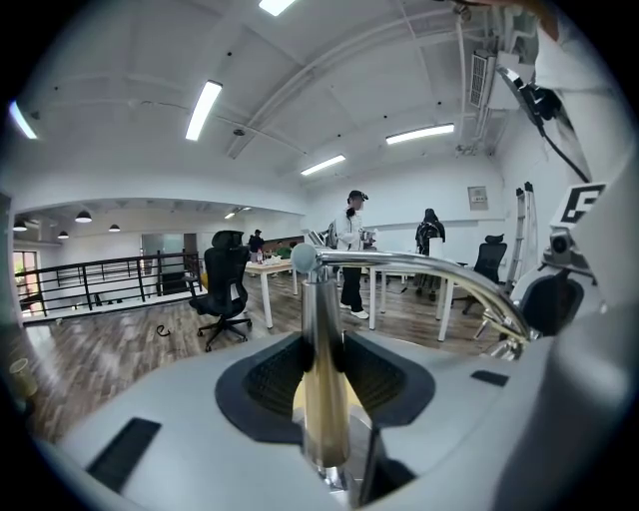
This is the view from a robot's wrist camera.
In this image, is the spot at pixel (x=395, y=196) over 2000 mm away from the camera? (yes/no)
yes

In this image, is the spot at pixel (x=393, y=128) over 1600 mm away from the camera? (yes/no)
yes

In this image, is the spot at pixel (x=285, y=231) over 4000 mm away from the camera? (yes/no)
yes

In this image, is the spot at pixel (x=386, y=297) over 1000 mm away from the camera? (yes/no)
yes

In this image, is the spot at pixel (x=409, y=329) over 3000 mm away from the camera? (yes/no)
no

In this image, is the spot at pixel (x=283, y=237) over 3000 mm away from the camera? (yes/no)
yes

